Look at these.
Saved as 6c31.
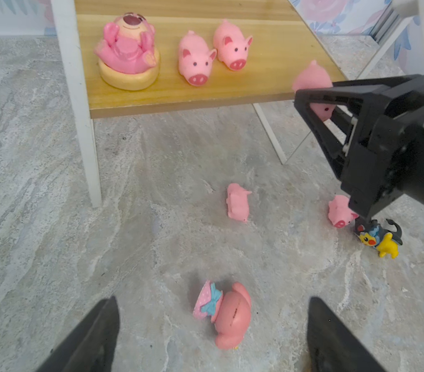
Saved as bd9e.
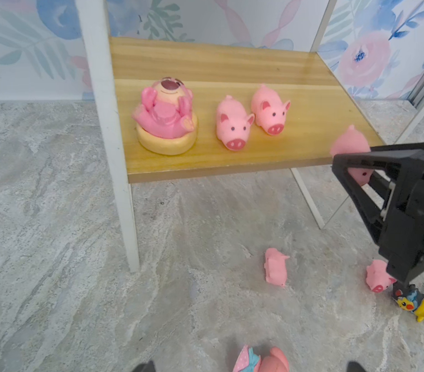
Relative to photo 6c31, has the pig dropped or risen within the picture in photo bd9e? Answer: dropped
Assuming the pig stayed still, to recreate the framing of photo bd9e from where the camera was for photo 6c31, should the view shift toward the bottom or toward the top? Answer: toward the top
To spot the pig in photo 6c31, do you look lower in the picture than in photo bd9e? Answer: no
